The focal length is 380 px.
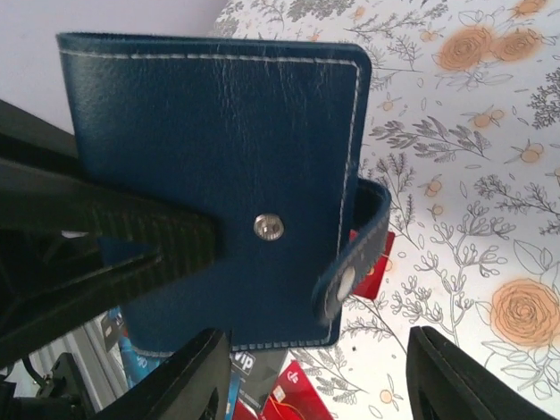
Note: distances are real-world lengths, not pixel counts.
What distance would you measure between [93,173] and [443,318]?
0.725 ft

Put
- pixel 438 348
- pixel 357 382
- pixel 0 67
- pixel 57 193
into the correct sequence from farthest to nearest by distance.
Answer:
pixel 0 67
pixel 357 382
pixel 57 193
pixel 438 348

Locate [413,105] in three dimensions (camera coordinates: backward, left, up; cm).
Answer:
(-32.2, -11.5, 9.1)

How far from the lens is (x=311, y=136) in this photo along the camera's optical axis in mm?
102

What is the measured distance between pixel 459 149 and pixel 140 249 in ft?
0.811

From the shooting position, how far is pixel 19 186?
9.4 centimetres

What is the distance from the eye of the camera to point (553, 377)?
0.191 m

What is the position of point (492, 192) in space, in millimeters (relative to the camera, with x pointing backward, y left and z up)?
(-250, -146, 12)

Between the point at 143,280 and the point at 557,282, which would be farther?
the point at 557,282

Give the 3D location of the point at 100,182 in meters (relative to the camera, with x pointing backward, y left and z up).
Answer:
(-0.106, 0.047, 0.007)

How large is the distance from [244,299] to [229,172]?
4.5 cm

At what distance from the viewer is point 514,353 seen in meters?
0.207

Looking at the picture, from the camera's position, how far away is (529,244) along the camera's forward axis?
0.223 metres

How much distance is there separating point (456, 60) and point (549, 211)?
0.156 m

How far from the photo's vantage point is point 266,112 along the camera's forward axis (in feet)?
0.323

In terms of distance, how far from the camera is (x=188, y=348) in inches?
3.25

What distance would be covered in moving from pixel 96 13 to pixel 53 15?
5.7cm

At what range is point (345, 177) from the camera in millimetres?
108

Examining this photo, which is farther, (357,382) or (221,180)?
(357,382)

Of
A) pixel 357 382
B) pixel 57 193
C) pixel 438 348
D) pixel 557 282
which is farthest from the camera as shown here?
pixel 357 382

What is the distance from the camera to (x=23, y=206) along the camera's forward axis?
0.095m

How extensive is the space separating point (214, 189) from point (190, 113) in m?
0.022
